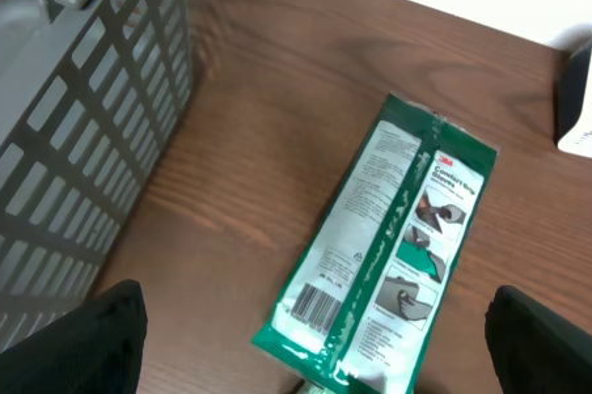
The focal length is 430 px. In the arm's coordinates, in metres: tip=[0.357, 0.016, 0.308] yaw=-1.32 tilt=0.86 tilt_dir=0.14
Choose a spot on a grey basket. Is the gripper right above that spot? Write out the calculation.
Grey basket: pixel (33, 177)
Going straight down, the gripper lands at: (270, 329)
Offset right in the picture ≈ -0.122 m
Offset up in the picture ≈ 0.061 m
Picture right, in the arm's axes = (cos(yaw), sin(yaw)) = (cos(-1.32), sin(-1.32)) = (0.248, -0.969)
Picture up, in the arm's axes = (-sin(yaw), cos(yaw)) = (0.969, 0.248)
Move = offset right · picture right + offset up · picture up = -0.122 · (0.248, -0.969) + 0.061 · (0.969, 0.248) = (0.029, 0.133) m
New position = tip + move = (0.357, 0.016) + (0.029, 0.133) = (0.386, 0.149) m
Length of the move = √(0.029² + 0.133²) = 0.136 m
Lined up (within 0.02 m)? 0.136 ≥ 0.02, so no
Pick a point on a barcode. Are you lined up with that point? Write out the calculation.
Barcode: pixel (314, 309)
Going straight down, the gripper lands at: (270, 329)
Offset right in the picture ≈ 0.036 m
Offset up in the picture ≈ 0.017 m
Picture right, in the arm's axes = (cos(yaw), sin(yaw)) = (cos(-1.32), sin(-1.32)) = (0.248, -0.969)
Picture up, in the arm's axes = (-sin(yaw), cos(yaw)) = (0.969, 0.248)
Move = offset right · picture right + offset up · picture up = 0.036 · (0.248, -0.969) + 0.017 · (0.969, 0.248) = (0.025, -0.031) m
New position = tip + move = (0.357, 0.016) + (0.025, -0.031) = (0.382, -0.015) m
Length of the move = √(0.025² + (-0.031)²) = 0.040 m
Lined up (within 0.02 m)? 0.040 ≥ 0.02, so no
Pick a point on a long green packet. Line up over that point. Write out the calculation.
Long green packet: pixel (345, 330)
Going straight down, the gripper lands at: (270, 329)
Offset right in the picture ≈ 0.062 m
Offset up in the picture ≈ 0.000 m
Picture right, in the arm's axes = (cos(yaw), sin(yaw)) = (cos(-1.32), sin(-1.32)) = (0.248, -0.969)
Picture up, in the arm's axes = (-sin(yaw), cos(yaw)) = (0.969, 0.248)
Move = offset right · picture right + offset up · picture up = 0.062 · (0.248, -0.969) + 0.000 · (0.969, 0.248) = (0.015, -0.060) m
New position = tip + move = (0.357, 0.016) + (0.015, -0.060) = (0.372, -0.044) m
Length of the move = √(0.015² + (-0.060)²) = 0.062 m
Lined up already (within 0.02 m)? 0.062 ≥ 0.02, so no
